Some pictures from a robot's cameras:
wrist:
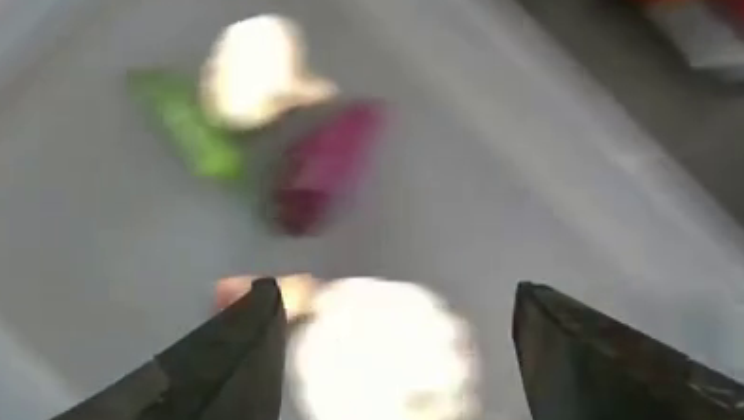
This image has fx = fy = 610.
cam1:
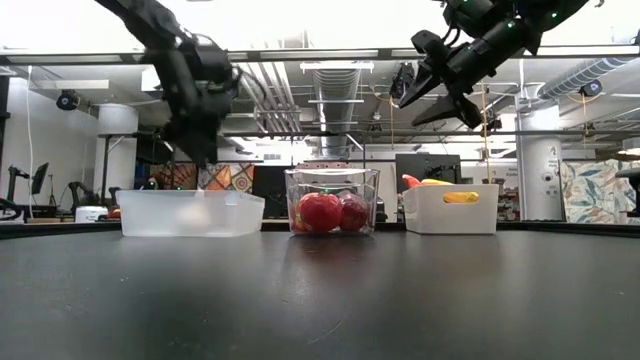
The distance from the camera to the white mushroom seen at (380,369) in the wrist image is 18.6 centimeters.
